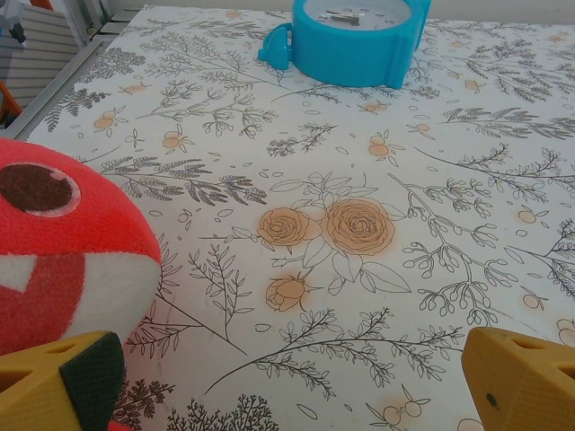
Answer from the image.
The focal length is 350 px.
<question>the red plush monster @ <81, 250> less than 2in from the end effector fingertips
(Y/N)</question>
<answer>N.</answer>
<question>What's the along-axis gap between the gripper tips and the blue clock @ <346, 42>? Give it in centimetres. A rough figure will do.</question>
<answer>The blue clock @ <346, 42> is 22cm ahead.</answer>
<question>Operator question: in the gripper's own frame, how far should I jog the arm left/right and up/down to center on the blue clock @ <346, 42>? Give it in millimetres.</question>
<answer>Go 42mm to the right and 76mm up.</answer>
